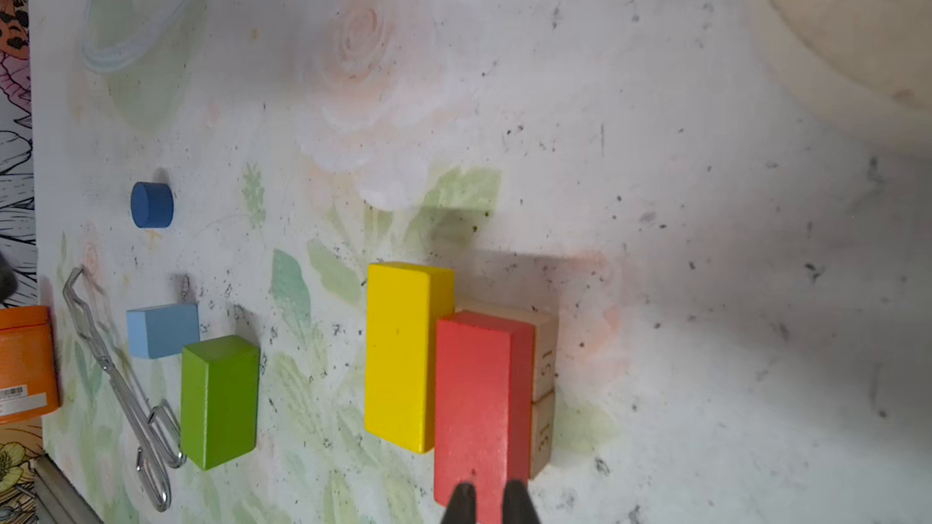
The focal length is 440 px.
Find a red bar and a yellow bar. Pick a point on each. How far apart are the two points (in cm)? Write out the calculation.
Red bar: at (483, 387), depth ≈ 13.6 cm
Yellow bar: at (410, 292), depth ≈ 15.1 cm
Difference across the image ≈ 3.7 cm
Depth difference = 15.1 − 13.6 = 1.5 cm
Total distance = √(difference across the image² + depth difference²) = √(3.7² + 1.5²) = 4.0 cm
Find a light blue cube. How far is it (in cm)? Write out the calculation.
Location: (162, 329)
Edges: (160, 305), (167, 355)
Apparent size = √((167 − 160)² + (355 − 305)²) = 50 px
Physical size ≈ 3.0 cm
Distance = focal length × physical size / apparent size = 440 × 3.0 / 50 = 26.4 cm
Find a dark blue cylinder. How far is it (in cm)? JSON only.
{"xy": [149, 194], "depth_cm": 29.8}
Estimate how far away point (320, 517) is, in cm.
23.3
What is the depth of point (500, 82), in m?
0.161
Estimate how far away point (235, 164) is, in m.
0.262
